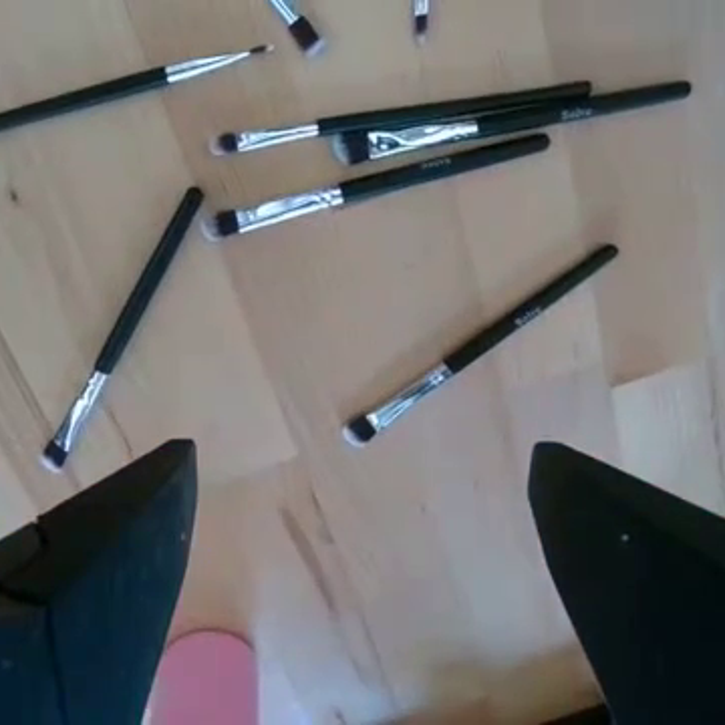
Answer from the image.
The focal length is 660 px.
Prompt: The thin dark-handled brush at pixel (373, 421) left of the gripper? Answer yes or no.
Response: no

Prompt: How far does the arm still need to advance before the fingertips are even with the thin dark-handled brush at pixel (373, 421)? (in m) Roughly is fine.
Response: 0.16m

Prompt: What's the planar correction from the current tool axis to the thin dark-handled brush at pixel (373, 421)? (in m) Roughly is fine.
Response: right: 0.02m; down: 0.07m

